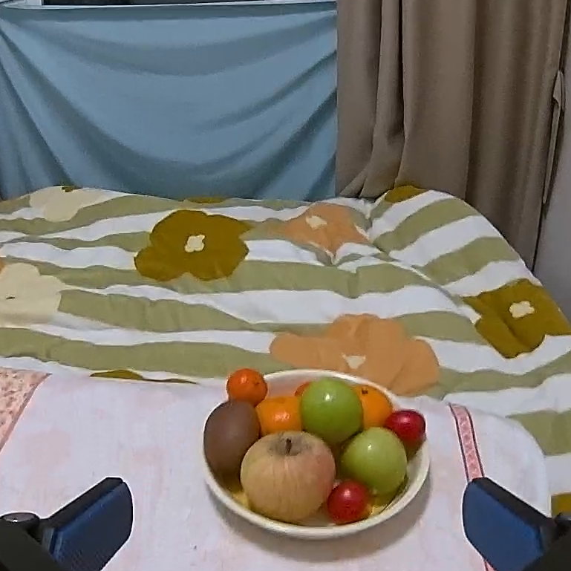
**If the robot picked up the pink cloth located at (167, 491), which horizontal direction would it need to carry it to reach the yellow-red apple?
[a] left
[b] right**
b

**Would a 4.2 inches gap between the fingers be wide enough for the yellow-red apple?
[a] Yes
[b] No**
a

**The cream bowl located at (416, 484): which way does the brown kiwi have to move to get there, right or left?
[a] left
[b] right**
b

